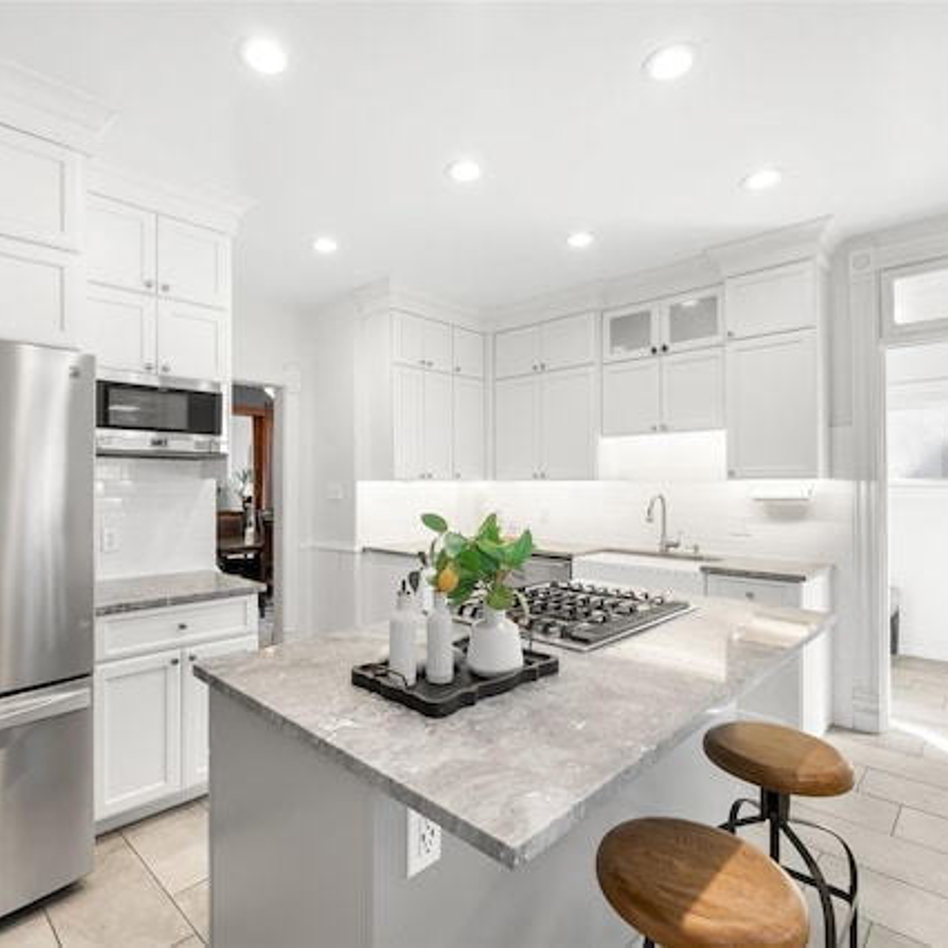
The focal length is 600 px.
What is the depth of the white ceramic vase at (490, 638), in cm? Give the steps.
Edges: (490, 606), (490, 677)
True span ~ 16.9 cm
Apparent span = 677 - 606 = 71 px
Distance = focal length * true span / apparent span = 600 * 16.9 / 71 = 142.8 cm
